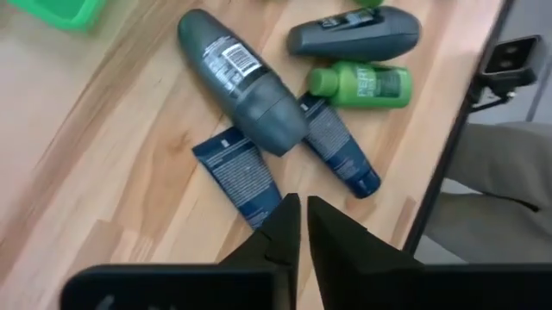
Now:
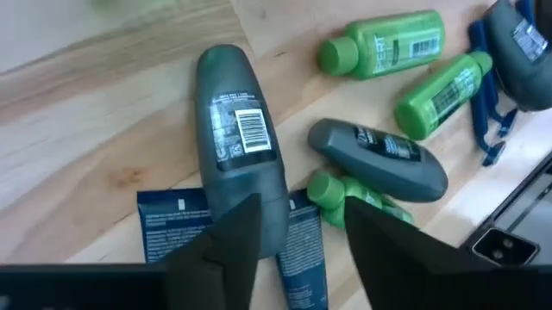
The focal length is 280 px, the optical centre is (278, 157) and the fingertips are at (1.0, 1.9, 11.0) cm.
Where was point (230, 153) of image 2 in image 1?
[235, 82]
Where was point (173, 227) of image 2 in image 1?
[229, 159]
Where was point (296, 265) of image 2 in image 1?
[331, 148]
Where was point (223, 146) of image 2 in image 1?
[228, 81]
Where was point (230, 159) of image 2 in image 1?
[237, 87]
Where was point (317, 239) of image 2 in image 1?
[338, 122]
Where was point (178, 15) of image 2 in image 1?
[144, 13]
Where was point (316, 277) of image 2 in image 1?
[350, 149]
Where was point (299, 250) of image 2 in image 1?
[327, 136]
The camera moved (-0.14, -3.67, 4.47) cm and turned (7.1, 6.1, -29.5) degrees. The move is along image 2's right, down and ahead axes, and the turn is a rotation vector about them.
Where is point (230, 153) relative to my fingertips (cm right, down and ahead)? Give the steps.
Match in image 1: (235, 82)
Lens distortion: small
With the camera's turn undone = (235, 82) rotated by (-7.1, -6.1, 29.5) degrees = (241, 97)
Parallax in y = 97 - 153 = -56 px
Pixels from centre = 97 - 157 = -60 px
Depth = (focal length × move down - pixels from centre × move ahead) / parallax = (280 × (-3.67) - (-60) × 4.47) / (-56) = (-1027.6 - (-268.2)) / (-56) = -759.4 / (-56) = 13.6 cm
Right of the camera = (x - centre x) × depth / focal length = (230 - 278) × 13.6 / 280 = -2.3 cm
Down from the camera = (y - centre y) × depth / focal length = (153 - 157) × 13.6 / 280 = -0.2 cm
From the fingertips = (right, down, depth) - fingertips = (-2.3, -0.2, 13.6) - (1.0, 1.9, 11.0) = (-3.3, -2.1, 2.6) cm
Between the fingers? no
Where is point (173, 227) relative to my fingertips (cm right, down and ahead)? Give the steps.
Match in image 1: (229, 159)
Lens distortion: small
With the camera's turn undone = (229, 159) rotated by (-7.1, -6.1, 29.5) degrees = (195, 160)
Parallax in y = 160 - 227 = -67 px
Pixels from centre = 160 - 157 = 3 px
Depth = (focal length × move down - pixels from centre × move ahead) / parallax = (280 × (-3.67) - 3 × 4.47) / (-67) = (-1027.6 - 13.41) / (-67) = -1041.01 / (-67) = 15.5 cm
Right of the camera = (x - centre x) × depth / focal length = (173 - 278) × 15.5 / 280 = -5.8 cm
Down from the camera = (y - centre y) × depth / focal length = (227 - 157) × 15.5 / 280 = 3.9 cm
From the fingertips = (right, down, depth) - fingertips = (-5.8, 3.9, 15.5) - (1.0, 1.9, 11.0) = (-6.8, 2.0, 4.5) cm
Between the fingers? no
